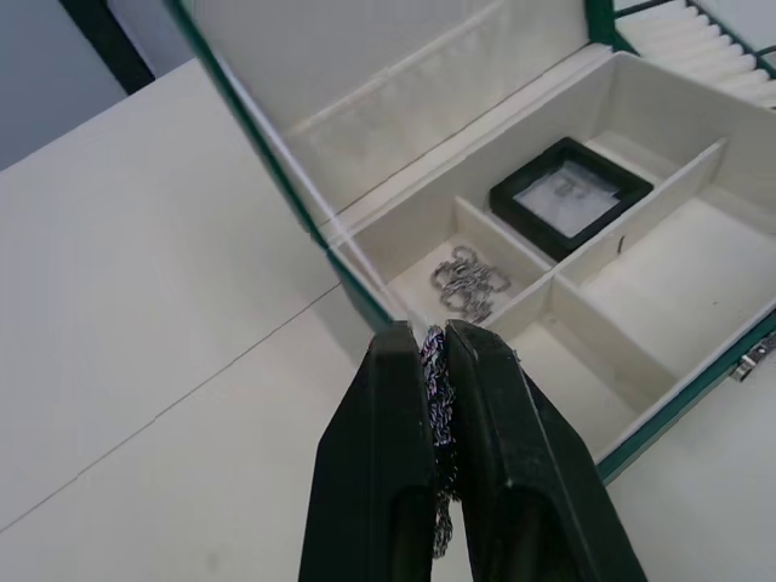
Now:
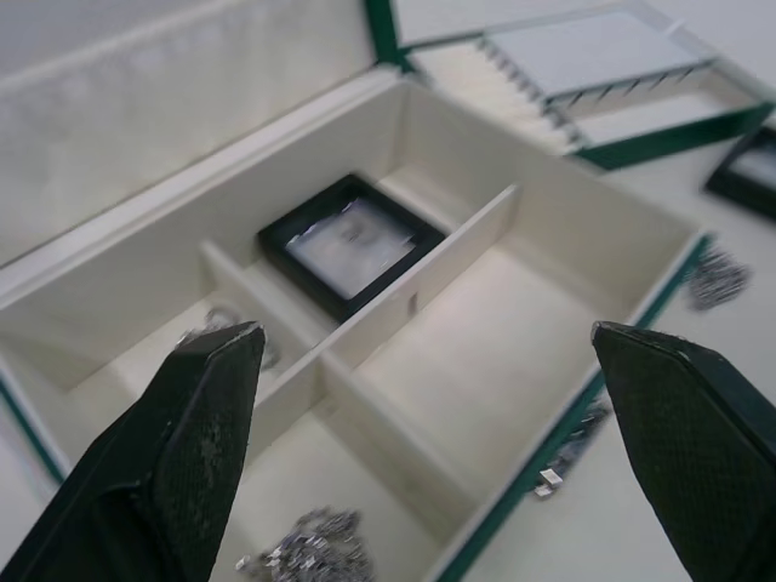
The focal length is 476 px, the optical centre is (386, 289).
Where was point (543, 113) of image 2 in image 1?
[757, 65]
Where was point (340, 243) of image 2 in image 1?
[556, 195]
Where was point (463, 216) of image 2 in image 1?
[666, 171]
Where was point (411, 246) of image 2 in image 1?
[618, 199]
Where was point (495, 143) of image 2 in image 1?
[703, 104]
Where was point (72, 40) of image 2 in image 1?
[389, 59]
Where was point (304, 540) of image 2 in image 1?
hidden
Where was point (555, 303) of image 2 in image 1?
[757, 245]
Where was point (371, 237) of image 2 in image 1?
[583, 190]
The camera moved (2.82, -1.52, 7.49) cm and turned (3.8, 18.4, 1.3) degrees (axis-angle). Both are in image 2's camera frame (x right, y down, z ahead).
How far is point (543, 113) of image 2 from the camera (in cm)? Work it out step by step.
Match in image 1: (757, 65)
Lens distortion: small
Corrected for the turn = (757, 65) rotated by (-3.8, -18.4, -1.3) degrees = (545, 129)
Shift in y = 129 - 113 = 16 px
Pixels from centre = 129 - 289 = -160 px
Depth = (focal length × move down - pixels from centre × move ahead) / shift = (476 × (-1.52) - (-160) × 7.49) / 16 = (-723.52 - (-1198.4)) / 16 = 474.88 / 16 = 29.7 cm
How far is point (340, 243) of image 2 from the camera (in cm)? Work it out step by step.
Match in image 1: (556, 195)
Lens distortion: small
Corrected for the turn = (556, 195) rotated by (-3.8, -18.4, -1.3) degrees = (394, 230)
Shift in x = 394 - 340 = 54 px
Pixels from centre = 394 - 386 = 8 px
Depth = (focal length × move right - pixels from centre × move ahead) / shift = (476 × 2.82 - 8 × 7.49) / 54 = (1342.32 - 59.92) / 54 = 1282.4 / 54 = 23.7 cm
